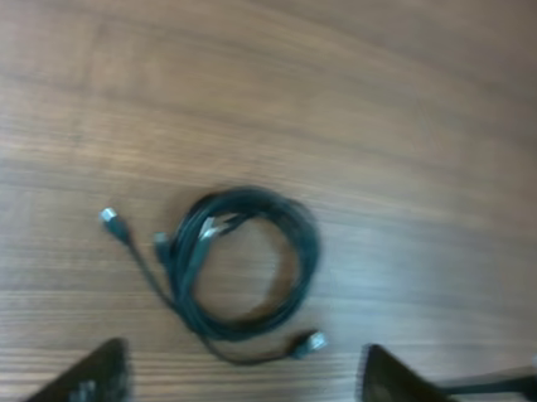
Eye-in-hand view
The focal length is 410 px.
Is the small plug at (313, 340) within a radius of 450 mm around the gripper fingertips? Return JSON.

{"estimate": true}

